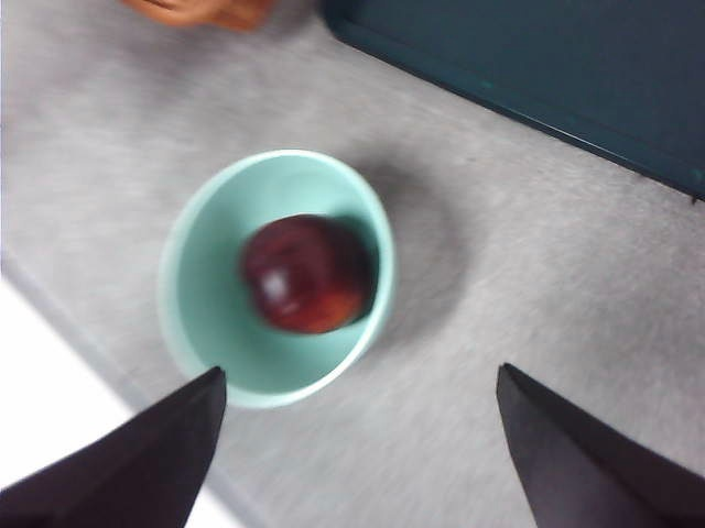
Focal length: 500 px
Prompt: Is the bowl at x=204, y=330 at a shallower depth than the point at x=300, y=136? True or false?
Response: true

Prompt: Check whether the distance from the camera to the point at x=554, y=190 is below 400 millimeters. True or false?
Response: true

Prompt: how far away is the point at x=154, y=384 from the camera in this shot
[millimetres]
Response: 313 millimeters

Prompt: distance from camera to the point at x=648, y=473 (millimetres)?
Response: 75 millimeters

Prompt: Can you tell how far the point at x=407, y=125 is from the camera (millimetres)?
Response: 281 millimeters

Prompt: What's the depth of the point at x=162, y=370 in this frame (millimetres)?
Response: 313 millimeters

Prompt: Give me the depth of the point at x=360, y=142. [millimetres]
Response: 290 millimeters

